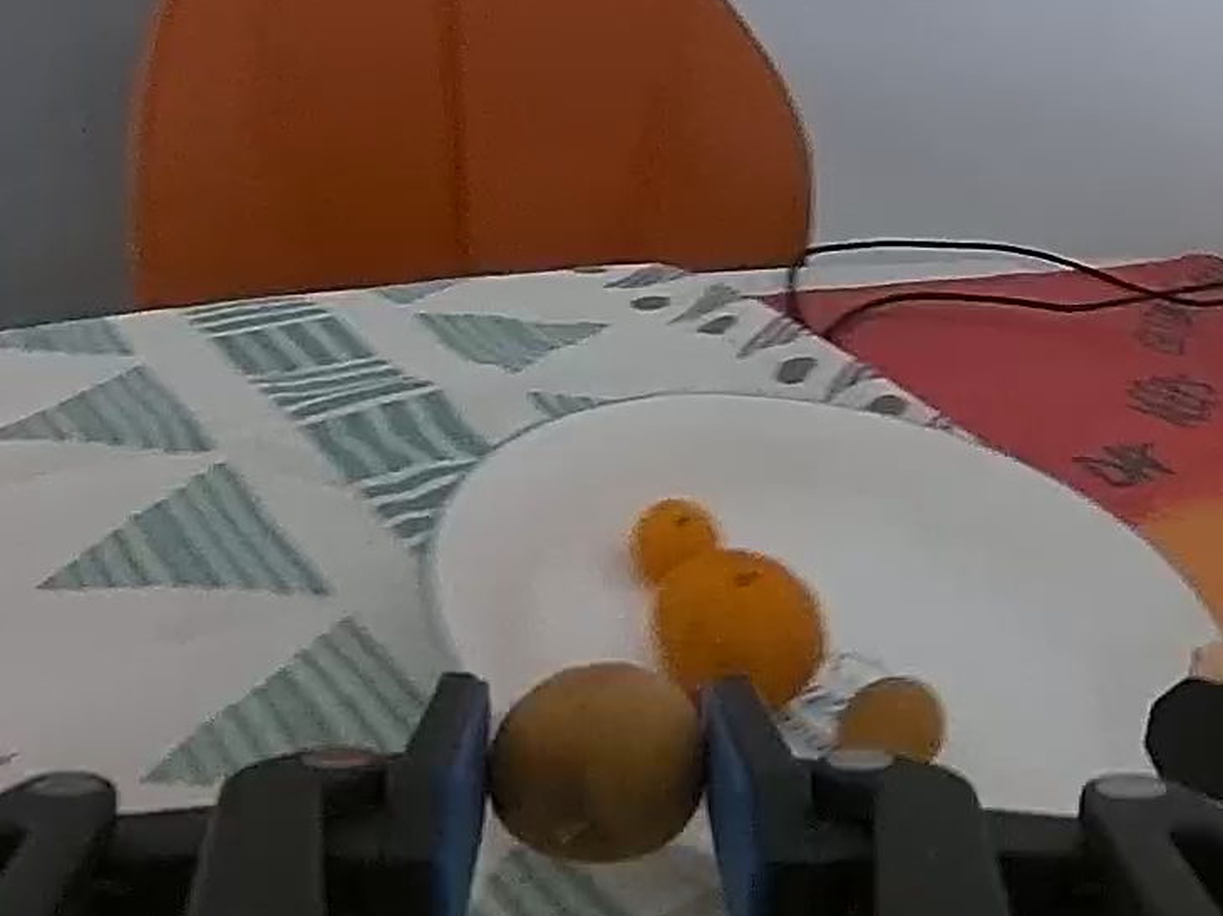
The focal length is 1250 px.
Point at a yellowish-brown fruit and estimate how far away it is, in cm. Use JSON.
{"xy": [593, 769], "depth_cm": 12.8}
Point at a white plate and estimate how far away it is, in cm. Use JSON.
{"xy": [965, 573], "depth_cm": 35.1}
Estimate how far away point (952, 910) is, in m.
0.077
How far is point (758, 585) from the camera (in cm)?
29.0
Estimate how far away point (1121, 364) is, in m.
0.590
